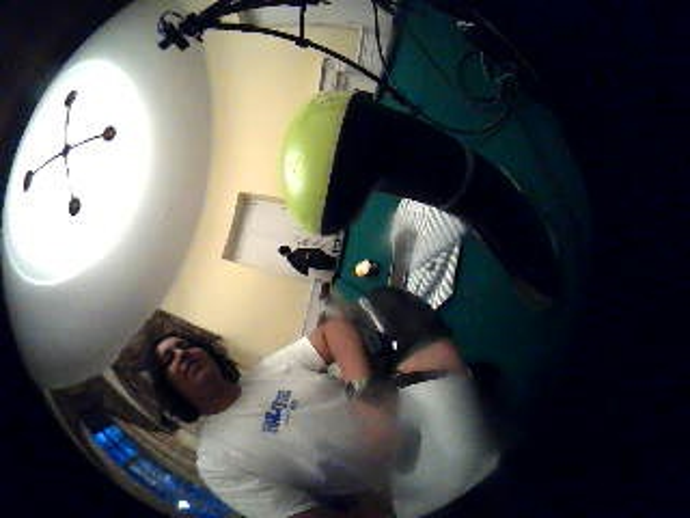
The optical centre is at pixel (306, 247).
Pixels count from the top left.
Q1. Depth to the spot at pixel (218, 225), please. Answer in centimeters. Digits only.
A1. 338.8

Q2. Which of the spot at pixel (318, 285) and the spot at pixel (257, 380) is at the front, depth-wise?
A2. spot at pixel (257, 380)

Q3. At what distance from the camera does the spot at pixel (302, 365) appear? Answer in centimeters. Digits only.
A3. 49.7

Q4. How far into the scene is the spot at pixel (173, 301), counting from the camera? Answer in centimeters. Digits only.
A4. 263.5

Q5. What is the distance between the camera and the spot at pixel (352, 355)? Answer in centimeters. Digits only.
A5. 35.1

